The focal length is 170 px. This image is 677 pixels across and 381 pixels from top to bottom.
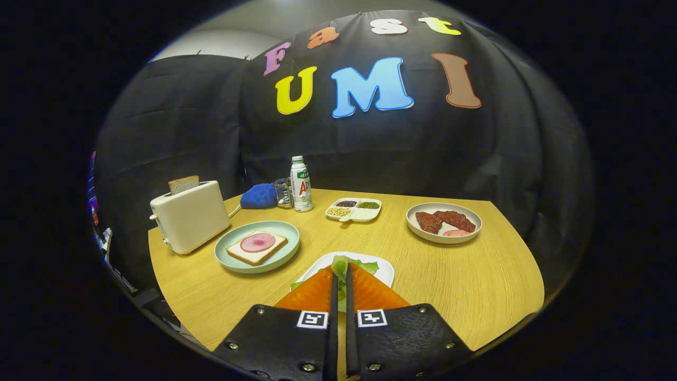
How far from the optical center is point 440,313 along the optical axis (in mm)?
157

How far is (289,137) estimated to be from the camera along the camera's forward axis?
2.781 ft

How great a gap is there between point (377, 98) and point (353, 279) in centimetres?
70.8

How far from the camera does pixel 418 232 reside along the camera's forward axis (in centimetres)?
35.9

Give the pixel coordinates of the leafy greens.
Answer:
(342, 263)

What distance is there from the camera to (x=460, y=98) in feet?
1.421

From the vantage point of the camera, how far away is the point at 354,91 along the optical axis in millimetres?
608

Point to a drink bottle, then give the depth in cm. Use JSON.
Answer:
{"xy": [300, 184], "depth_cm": 54.3}

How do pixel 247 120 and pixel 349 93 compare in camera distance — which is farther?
pixel 247 120

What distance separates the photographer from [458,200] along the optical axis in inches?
22.62

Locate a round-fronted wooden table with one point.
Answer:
[476, 286]

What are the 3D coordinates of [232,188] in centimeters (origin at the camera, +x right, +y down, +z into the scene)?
(-82.4, -7.9, 109.9)

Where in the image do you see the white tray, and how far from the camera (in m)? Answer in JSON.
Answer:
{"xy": [385, 270], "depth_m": 0.273}

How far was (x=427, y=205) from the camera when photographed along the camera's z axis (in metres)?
0.492

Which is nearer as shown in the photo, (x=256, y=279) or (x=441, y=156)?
(x=256, y=279)

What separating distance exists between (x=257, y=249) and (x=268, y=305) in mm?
152

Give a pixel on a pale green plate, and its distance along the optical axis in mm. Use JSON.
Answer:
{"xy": [227, 256], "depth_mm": 295}

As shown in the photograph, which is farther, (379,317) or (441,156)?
(441,156)

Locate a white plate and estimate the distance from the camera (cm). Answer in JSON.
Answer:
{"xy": [423, 233], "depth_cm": 34.7}

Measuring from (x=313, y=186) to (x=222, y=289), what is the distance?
0.694 m

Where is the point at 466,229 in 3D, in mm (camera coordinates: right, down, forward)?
(308, 93, 347)

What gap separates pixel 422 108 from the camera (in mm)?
521

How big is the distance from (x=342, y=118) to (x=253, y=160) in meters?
0.719
